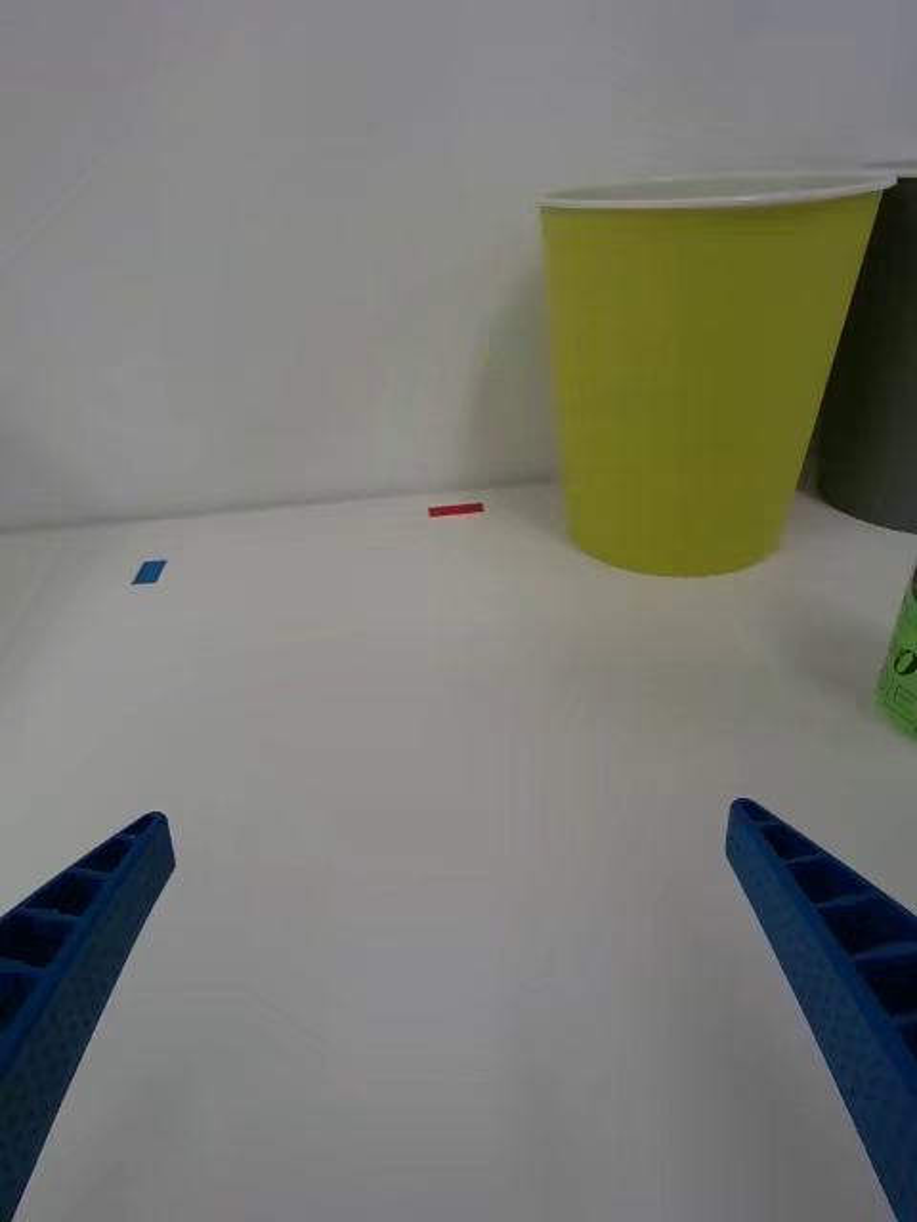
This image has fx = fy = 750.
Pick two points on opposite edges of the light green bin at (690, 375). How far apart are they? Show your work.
Real size ≈ 27.6 cm
Edge pixels: (726, 178), (754, 563)
Apparent size = √((754 - 726)² + (563 - 178)²) = 386 px
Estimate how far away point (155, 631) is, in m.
0.50
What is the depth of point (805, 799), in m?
0.33
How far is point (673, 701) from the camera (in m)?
0.40
